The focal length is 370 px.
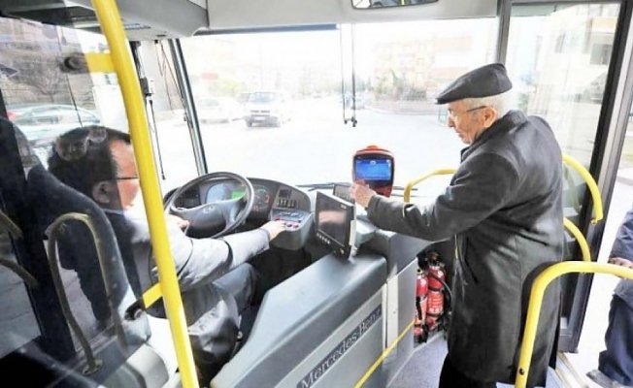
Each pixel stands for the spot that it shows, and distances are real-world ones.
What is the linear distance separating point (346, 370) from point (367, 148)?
1047 millimetres

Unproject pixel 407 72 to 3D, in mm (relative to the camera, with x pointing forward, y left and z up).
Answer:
(2285, -557, 747)

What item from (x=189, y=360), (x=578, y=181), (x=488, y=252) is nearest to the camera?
(x=189, y=360)

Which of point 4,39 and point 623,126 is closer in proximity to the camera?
point 4,39

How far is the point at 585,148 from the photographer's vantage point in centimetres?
217

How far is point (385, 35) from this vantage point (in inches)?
86.7

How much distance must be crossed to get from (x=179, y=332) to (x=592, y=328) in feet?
9.52

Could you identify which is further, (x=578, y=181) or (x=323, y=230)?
(x=578, y=181)

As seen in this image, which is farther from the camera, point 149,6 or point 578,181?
point 578,181

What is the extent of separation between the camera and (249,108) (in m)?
2.62

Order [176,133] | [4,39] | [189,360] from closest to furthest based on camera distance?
[4,39]
[189,360]
[176,133]

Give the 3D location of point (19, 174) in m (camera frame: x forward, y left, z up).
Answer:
(0.69, 0.55, 0.04)

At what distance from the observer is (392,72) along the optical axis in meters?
2.29

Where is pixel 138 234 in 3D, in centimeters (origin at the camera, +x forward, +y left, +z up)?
(81, 39, -9)

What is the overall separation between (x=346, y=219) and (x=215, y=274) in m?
0.59

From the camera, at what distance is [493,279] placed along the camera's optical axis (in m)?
1.40

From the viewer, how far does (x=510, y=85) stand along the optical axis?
53.1 inches

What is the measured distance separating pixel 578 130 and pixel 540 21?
672mm

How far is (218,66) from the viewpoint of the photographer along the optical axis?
99.5 inches

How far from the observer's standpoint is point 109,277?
2.57 feet

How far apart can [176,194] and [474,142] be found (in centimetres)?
146

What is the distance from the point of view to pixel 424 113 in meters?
2.39

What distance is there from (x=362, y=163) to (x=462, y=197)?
0.70 m
